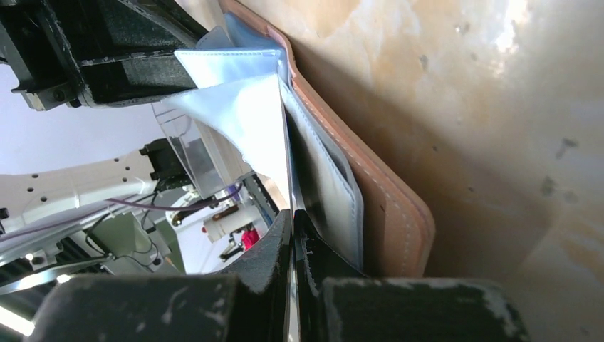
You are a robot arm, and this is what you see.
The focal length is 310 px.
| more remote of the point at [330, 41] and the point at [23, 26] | the point at [23, 26] |
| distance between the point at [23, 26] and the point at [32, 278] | 94.2 cm |
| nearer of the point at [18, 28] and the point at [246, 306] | the point at [246, 306] |
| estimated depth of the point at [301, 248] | 9.9 cm |
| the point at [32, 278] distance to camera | 80.0 cm |
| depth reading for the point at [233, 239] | 315.9 cm |
